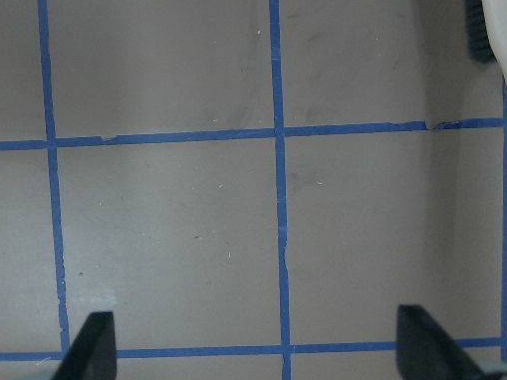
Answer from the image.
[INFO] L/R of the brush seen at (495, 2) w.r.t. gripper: right
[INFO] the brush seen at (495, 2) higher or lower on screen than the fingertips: higher
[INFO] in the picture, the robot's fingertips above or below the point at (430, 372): above
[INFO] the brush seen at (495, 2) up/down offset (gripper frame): up: 16.7 centimeters
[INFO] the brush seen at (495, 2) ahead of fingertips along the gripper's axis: 28.1 centimeters
